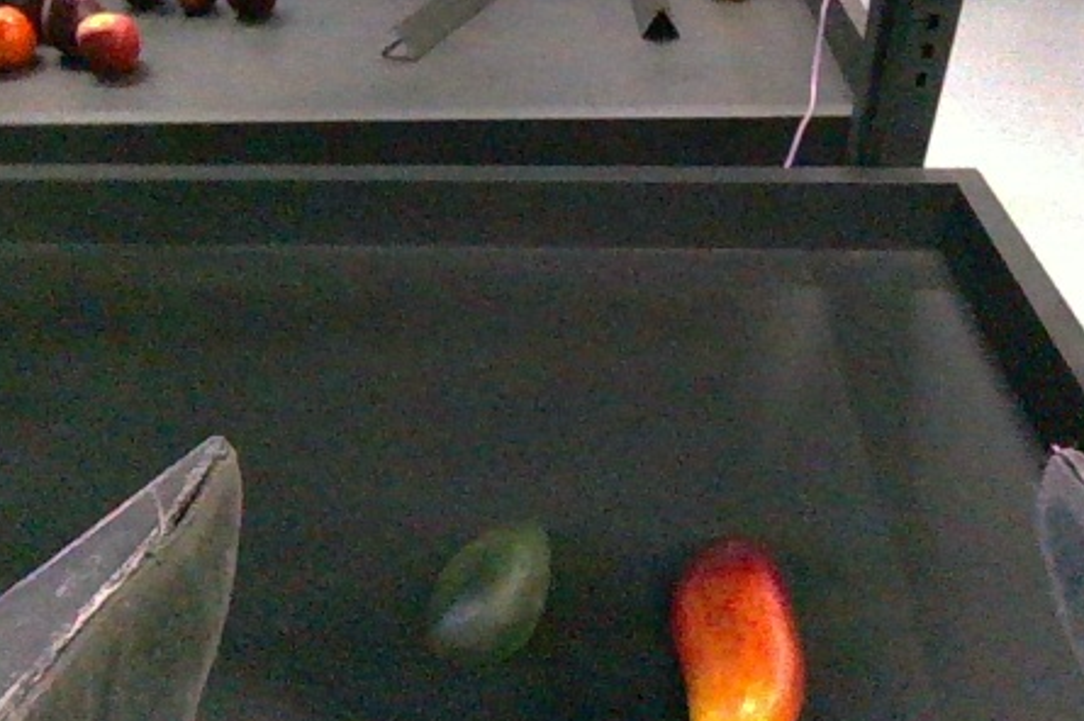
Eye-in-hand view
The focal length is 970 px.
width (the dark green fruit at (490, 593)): 61 millimeters
